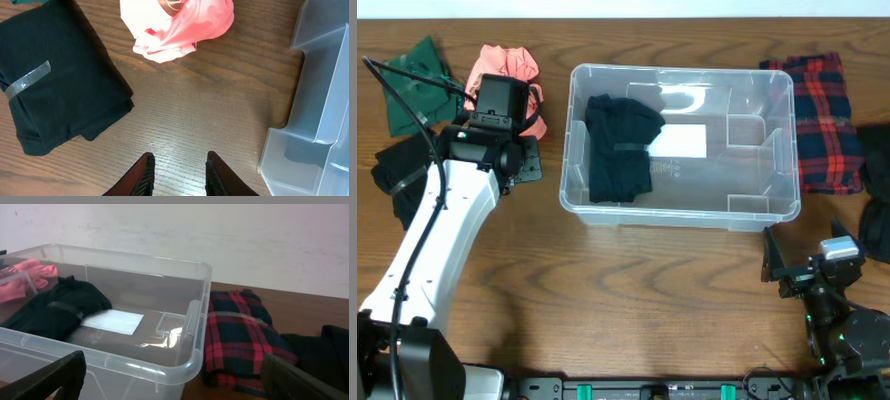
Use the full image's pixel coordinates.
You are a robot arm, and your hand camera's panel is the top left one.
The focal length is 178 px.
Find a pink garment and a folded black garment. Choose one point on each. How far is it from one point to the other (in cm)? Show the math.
Pink garment: pixel (180, 24), depth: about 20.0 cm
Folded black garment: pixel (54, 98), depth: about 21.1 cm
Difference in the image plane: about 17.2 cm
Depth difference = 21.1 - 20.0 = 1.1 cm
Straight-line distance = sqrt(difference in the image plane^2 + depth difference^2) = sqrt(17.2^2 + 1.1^2) = 17.2 cm
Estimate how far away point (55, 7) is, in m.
0.221
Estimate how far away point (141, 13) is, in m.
0.198
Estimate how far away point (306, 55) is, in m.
0.216
